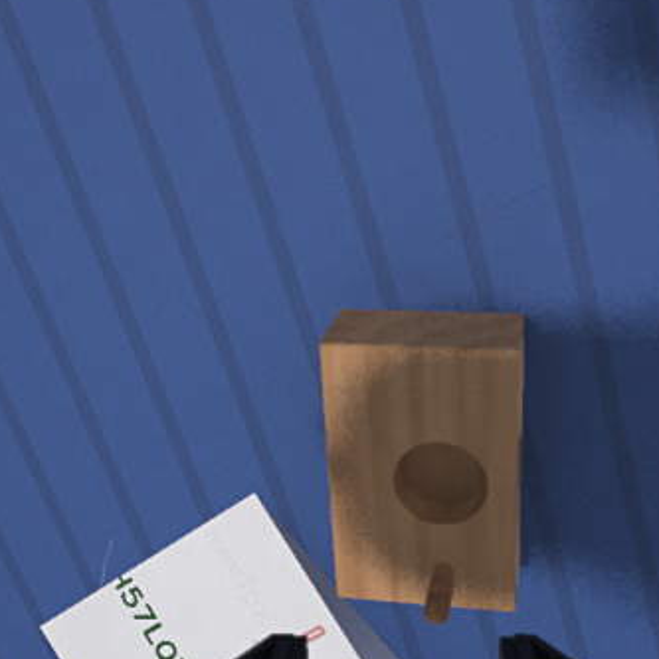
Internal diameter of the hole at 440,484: 0.02 metres
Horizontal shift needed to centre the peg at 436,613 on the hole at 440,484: 0.02 metres
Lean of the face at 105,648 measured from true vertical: 75 deg
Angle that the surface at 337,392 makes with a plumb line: 90 deg
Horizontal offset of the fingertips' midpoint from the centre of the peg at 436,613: 0.03 metres
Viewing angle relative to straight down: 26 deg
